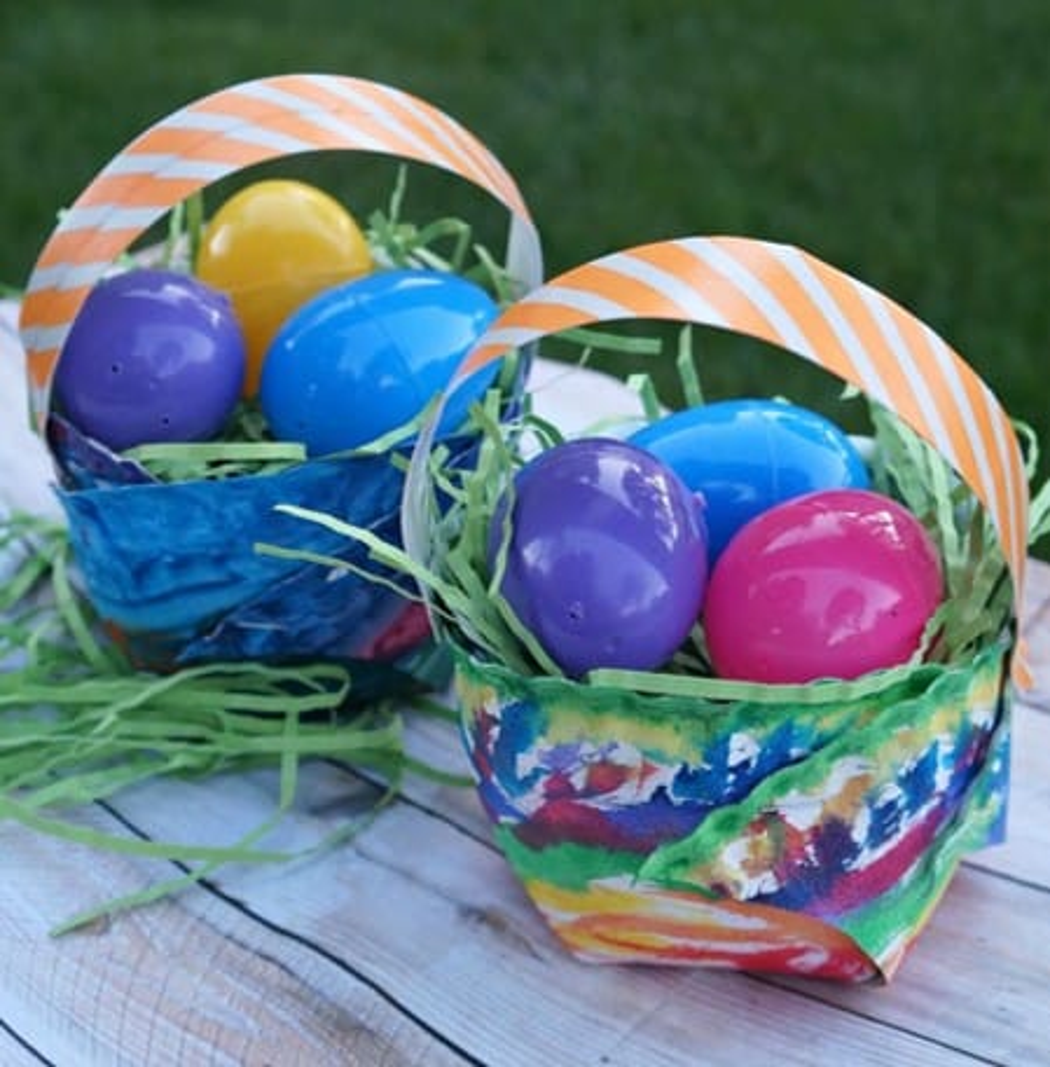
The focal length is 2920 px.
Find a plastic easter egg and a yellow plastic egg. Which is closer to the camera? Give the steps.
Plastic easter egg: pixel (821, 590), depth ≈ 67.2 cm
Yellow plastic egg: pixel (279, 256), depth ≈ 83.7 cm
Comparison: 67.2 < 83.7
Closer: plastic easter egg
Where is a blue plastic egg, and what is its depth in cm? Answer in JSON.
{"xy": [372, 359], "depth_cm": 77.1}
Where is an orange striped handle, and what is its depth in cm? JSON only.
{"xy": [805, 331], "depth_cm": 64.8}
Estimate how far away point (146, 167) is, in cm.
77.2
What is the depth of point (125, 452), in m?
0.787
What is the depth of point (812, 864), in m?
0.678
